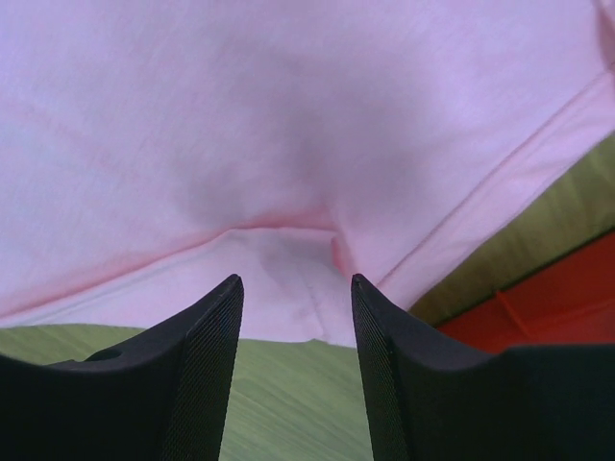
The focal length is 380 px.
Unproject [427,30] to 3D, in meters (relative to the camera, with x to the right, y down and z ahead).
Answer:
(0.040, -0.069, 0.128)

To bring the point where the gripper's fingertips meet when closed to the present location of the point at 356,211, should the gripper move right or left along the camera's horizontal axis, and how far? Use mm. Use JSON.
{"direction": "right", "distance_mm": 26}

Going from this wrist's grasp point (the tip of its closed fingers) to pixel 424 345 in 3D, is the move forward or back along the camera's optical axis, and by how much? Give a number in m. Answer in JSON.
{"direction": "back", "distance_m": 0.071}

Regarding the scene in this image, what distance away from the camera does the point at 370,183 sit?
0.16 meters

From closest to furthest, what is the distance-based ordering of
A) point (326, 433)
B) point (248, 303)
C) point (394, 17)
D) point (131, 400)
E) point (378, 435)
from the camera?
point (131, 400)
point (378, 435)
point (394, 17)
point (248, 303)
point (326, 433)

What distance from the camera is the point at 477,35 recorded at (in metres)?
0.13

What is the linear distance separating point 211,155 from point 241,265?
55 mm

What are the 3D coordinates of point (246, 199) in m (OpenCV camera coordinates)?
(-0.027, -0.014, 0.158)

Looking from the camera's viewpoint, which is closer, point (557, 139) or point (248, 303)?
point (557, 139)

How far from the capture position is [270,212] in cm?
16.3

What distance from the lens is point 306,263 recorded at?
17.9 centimetres

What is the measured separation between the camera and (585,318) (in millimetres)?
157

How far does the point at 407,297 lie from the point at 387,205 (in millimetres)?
55

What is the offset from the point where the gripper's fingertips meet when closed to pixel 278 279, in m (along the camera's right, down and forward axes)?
(-0.009, 0.003, 0.034)

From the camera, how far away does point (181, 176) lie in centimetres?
15.0

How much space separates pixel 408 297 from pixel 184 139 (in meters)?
0.13

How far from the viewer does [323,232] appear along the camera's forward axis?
0.17m

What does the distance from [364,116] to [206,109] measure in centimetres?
5.9

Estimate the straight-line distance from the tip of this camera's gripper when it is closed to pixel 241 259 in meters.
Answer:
0.04

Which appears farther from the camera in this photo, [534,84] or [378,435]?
[534,84]

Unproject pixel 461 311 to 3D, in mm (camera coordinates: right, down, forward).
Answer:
(83, 44, 207)

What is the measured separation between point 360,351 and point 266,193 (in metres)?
0.07

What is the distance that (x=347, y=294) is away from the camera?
19.1 cm

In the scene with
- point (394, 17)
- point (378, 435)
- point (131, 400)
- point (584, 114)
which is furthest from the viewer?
point (584, 114)

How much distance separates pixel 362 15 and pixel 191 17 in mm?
56

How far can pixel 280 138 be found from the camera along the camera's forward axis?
0.476 feet

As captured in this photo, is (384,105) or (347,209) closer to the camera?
(384,105)
